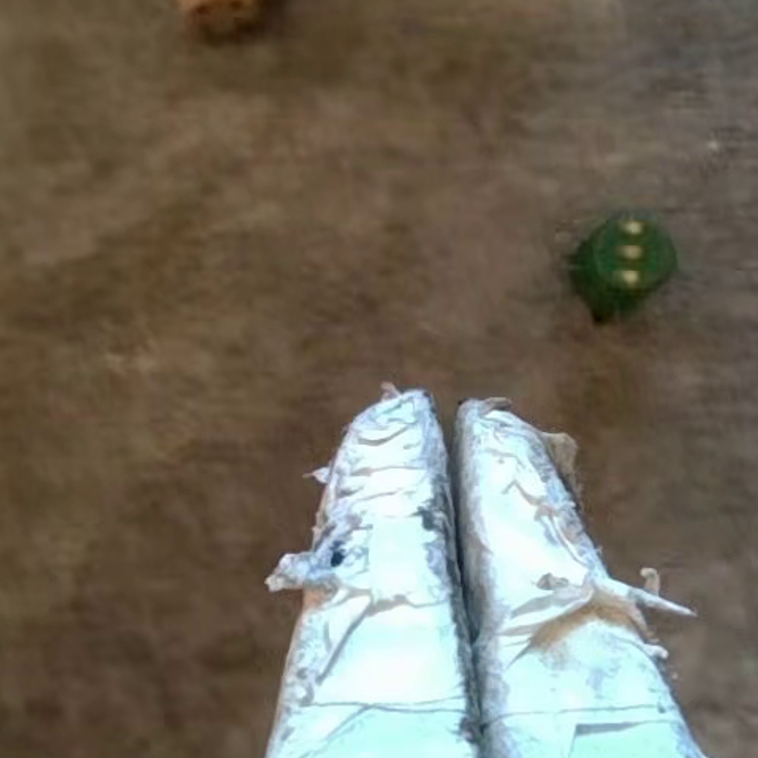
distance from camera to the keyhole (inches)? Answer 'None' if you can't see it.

None

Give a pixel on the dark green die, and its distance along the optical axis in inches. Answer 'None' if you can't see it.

column 622, row 265, 24.1 inches

